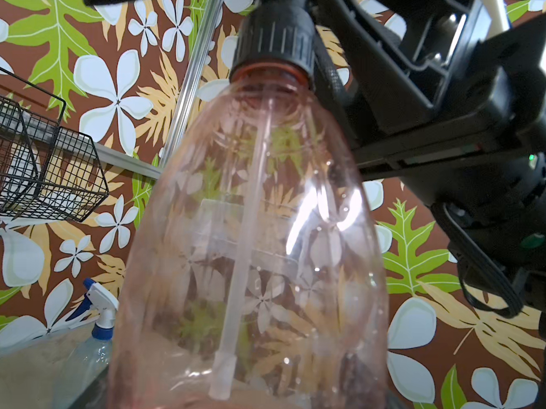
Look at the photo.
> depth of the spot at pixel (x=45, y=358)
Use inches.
Around 18.4 in.
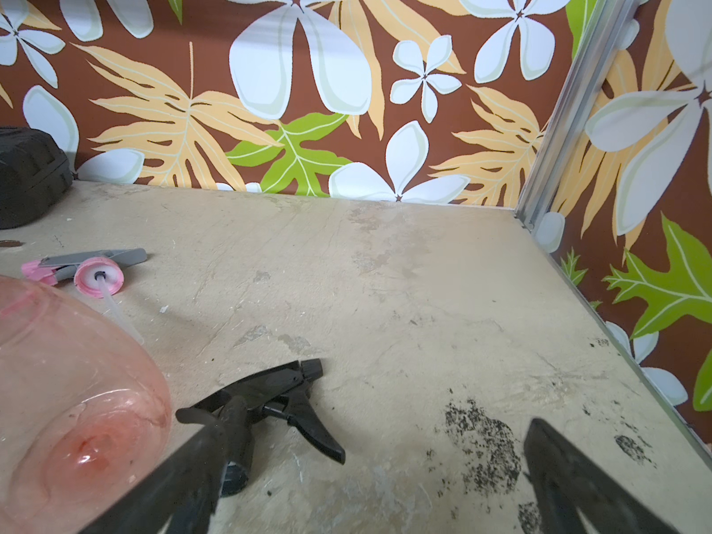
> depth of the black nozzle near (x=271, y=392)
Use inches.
Around 8.0 in.
